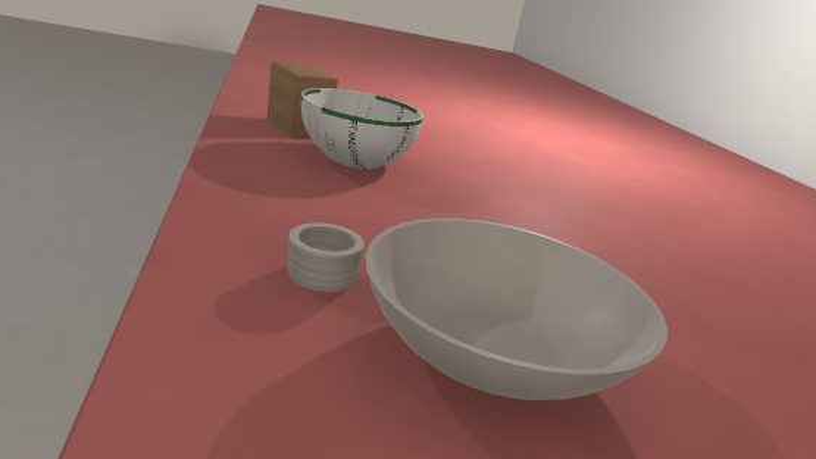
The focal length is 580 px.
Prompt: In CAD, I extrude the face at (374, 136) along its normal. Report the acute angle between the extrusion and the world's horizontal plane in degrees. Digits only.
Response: 11

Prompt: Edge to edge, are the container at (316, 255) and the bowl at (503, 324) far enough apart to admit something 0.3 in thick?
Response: Yes.

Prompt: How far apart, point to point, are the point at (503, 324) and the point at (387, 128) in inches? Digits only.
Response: 8.6

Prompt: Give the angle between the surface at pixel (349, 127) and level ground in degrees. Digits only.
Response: 83

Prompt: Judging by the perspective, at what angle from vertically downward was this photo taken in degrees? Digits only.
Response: 68

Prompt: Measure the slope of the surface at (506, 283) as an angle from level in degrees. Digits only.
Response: 42

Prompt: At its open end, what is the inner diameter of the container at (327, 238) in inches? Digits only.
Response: 1.2

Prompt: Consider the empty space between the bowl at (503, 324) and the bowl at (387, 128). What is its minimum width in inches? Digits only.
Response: 6.4

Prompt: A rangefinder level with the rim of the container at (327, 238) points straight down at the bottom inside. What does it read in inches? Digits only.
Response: 0.8

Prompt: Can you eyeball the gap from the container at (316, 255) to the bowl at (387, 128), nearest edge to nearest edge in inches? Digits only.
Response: 5.9

